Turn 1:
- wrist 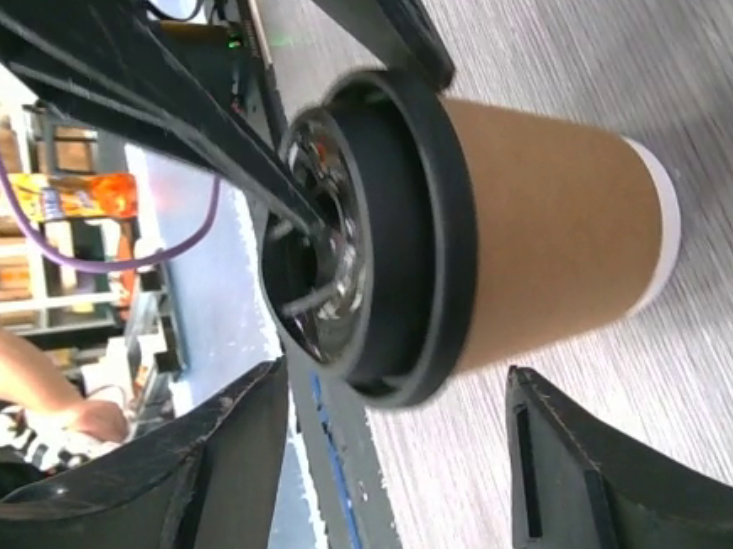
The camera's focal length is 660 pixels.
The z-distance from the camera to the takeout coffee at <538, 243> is 0.155 m.
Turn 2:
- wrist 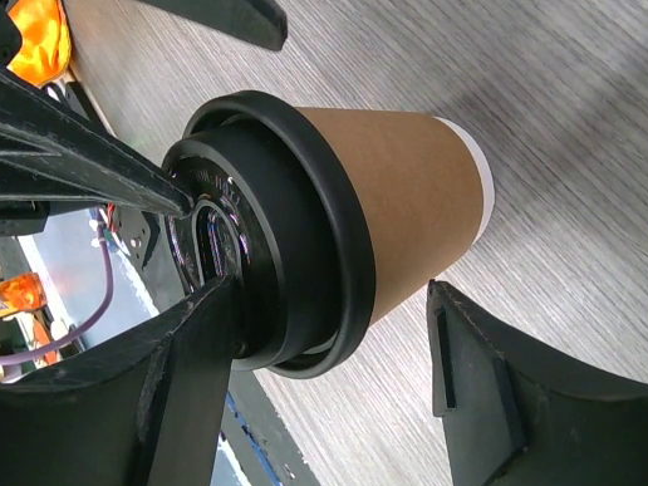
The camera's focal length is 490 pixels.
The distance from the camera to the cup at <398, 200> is 0.139 m.
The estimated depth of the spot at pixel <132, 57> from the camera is 0.397 m.
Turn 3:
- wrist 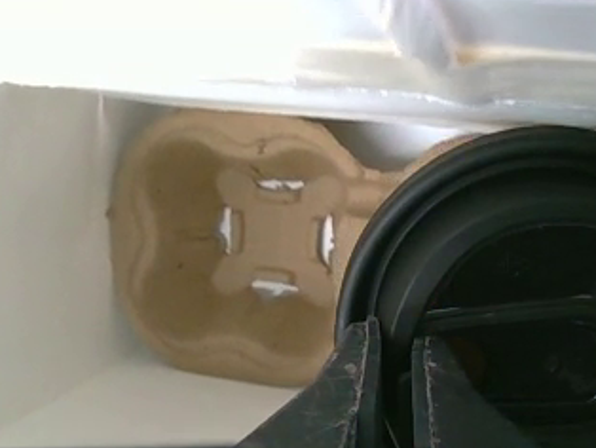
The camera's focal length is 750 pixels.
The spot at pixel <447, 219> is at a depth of 0.139 m.
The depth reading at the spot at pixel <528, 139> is 0.140 m.
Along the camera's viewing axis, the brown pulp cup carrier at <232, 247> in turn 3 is 0.341 m out.
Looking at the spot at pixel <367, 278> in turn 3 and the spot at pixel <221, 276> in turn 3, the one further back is the spot at pixel <221, 276> in turn 3.
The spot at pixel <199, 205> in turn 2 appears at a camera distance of 0.145 m.
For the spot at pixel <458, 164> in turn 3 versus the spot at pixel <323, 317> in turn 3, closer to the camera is the spot at pixel <458, 164> in turn 3.
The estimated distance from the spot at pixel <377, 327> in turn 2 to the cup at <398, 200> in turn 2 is 0.135 m.
